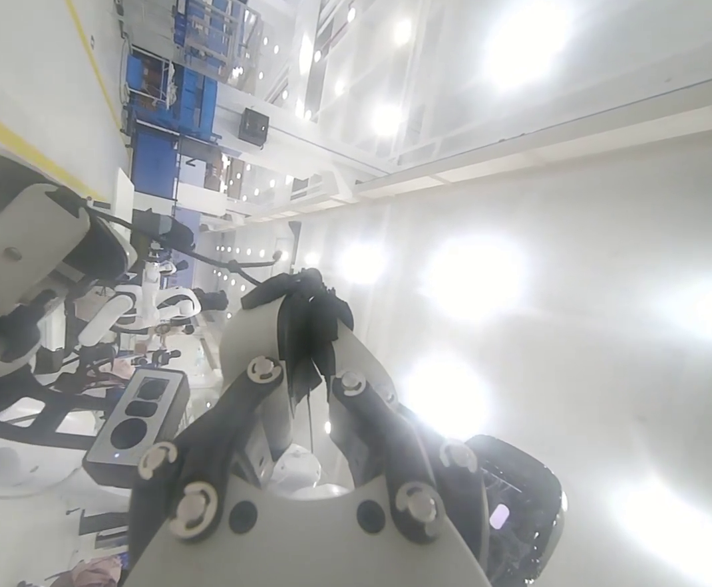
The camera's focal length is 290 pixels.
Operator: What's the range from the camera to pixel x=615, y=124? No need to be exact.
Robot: Roughly 14 feet from the viewpoint.
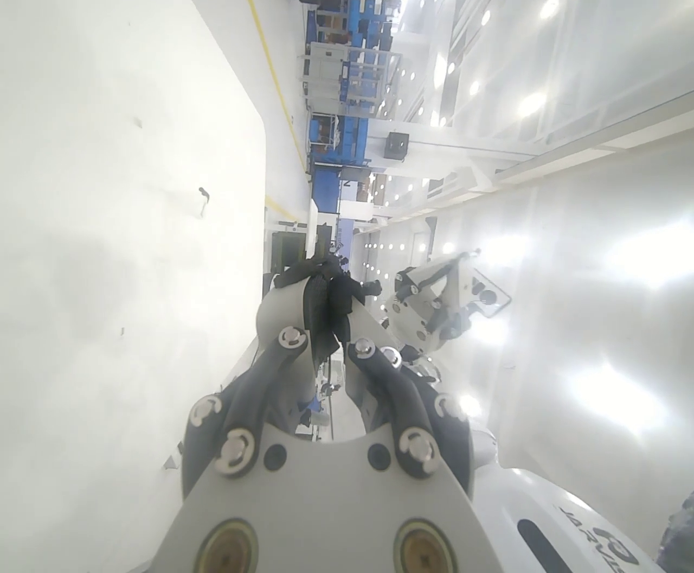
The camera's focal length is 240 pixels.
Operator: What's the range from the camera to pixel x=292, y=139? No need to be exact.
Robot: Roughly 14 feet from the viewpoint.
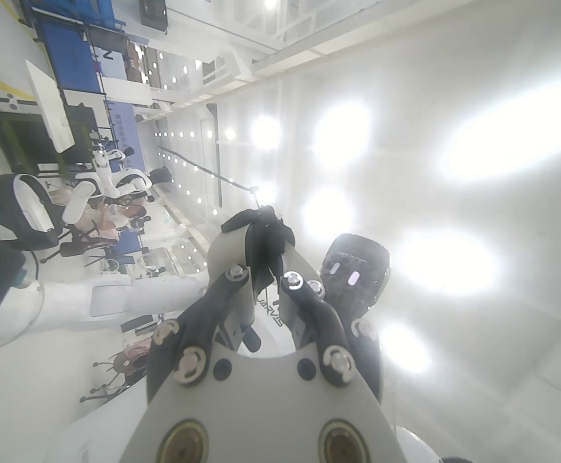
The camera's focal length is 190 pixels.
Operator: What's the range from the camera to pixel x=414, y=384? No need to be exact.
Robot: Roughly 16 feet from the viewpoint.
